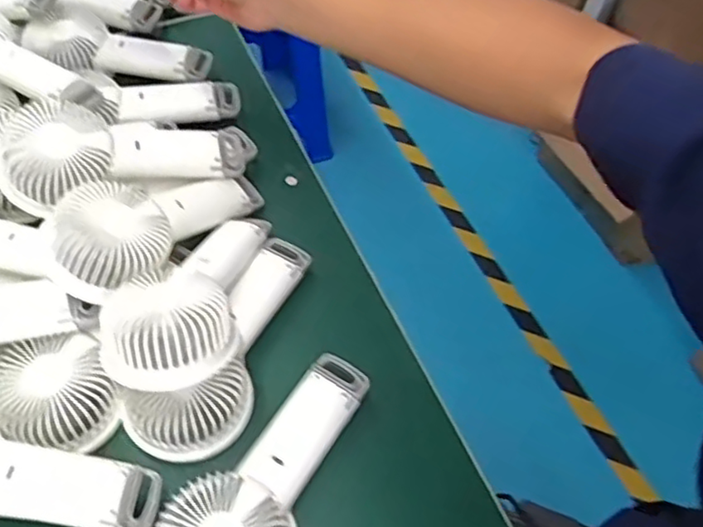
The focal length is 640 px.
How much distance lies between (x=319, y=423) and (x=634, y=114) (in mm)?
284

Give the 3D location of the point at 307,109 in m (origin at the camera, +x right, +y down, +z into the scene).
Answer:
(-0.099, -0.340, 1.402)

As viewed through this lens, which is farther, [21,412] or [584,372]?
[584,372]

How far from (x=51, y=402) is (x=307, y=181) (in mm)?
280

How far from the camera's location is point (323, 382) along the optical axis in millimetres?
433

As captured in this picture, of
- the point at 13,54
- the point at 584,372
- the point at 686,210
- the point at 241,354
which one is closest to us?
the point at 686,210

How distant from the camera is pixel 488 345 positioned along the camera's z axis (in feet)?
4.119

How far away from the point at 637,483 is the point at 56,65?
109.0 centimetres

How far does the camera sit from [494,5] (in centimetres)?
44.3

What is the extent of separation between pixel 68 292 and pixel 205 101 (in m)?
0.231

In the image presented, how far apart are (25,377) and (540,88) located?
0.397 meters

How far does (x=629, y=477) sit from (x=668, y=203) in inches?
36.41

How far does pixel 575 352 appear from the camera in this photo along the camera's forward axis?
1.239m

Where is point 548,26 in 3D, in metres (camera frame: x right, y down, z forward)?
(0.127, -0.154, 0.420)

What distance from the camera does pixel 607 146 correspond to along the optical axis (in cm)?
43.7

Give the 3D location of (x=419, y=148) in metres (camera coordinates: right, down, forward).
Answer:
(0.161, -0.272, 1.515)

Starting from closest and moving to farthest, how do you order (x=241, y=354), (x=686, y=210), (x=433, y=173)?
(x=686, y=210) < (x=241, y=354) < (x=433, y=173)

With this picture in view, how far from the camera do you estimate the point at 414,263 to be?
134.4 centimetres

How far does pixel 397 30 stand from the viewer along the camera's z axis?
46.8 centimetres

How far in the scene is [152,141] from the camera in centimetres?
49.5

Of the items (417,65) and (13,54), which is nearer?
(417,65)

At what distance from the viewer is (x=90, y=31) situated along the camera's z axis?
1.936 feet

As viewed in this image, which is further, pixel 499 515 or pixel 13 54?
pixel 13 54
